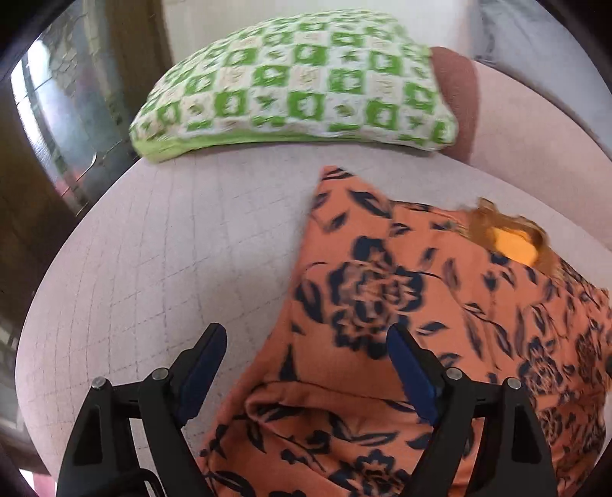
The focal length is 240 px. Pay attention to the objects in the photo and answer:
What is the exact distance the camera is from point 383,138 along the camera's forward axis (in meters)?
0.274

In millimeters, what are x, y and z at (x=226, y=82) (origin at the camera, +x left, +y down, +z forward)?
(100, -231, 223)

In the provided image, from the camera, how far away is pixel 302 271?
0.495ft

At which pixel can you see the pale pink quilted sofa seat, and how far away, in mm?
(161, 268), 198 mm

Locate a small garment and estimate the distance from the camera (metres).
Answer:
[421, 306], 0.143 metres

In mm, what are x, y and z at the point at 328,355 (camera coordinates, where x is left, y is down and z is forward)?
(-13, 52, 125)

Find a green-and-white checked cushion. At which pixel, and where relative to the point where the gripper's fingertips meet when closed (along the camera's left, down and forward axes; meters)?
(298, 84), offset (0.007, -0.252, 0.097)

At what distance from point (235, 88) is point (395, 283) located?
0.285 metres

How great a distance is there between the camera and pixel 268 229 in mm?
220

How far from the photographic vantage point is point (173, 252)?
0.209m

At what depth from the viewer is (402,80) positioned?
21.0 centimetres

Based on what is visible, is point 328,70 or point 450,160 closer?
point 328,70

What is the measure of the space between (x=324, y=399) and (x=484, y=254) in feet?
0.589

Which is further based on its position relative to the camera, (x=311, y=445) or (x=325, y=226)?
(x=325, y=226)

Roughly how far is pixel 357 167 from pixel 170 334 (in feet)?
0.901

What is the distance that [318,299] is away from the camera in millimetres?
138

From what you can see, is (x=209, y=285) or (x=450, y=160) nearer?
(x=209, y=285)

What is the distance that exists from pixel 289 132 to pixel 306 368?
0.919 feet

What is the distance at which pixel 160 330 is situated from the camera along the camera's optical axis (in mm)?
161

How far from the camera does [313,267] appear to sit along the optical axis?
0.486 feet
